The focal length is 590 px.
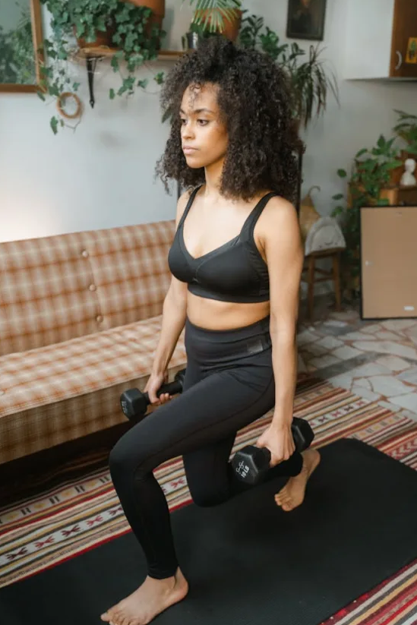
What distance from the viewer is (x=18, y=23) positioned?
2759 mm

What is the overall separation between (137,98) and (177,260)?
2003 mm

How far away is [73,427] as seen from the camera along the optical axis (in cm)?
234

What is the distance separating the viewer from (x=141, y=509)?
5.08 feet

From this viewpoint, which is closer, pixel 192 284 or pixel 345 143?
pixel 192 284

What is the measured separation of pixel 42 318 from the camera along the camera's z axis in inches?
109

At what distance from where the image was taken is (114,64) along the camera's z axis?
9.54ft

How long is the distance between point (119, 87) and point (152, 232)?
2.77ft

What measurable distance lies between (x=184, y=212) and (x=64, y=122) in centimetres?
163

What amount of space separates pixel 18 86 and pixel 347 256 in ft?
9.19

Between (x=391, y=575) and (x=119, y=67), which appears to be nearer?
(x=391, y=575)

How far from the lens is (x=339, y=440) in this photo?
270 centimetres

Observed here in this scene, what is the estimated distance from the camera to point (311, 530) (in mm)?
2075

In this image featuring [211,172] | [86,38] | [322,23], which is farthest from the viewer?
[322,23]

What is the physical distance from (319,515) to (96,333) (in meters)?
1.39

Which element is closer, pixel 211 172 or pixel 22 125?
pixel 211 172

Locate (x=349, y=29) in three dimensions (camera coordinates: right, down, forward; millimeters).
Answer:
(1033, -2084, 4274)

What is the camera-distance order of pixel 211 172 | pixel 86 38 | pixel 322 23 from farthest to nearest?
pixel 322 23 > pixel 86 38 > pixel 211 172

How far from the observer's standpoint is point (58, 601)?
5.81 ft

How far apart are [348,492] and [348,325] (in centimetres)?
209

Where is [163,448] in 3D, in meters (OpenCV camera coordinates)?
(-0.12, 0.35, 1.52)

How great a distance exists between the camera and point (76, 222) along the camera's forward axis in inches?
129

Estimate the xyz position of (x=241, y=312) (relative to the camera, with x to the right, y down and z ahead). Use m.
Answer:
(0.09, 0.00, 1.64)
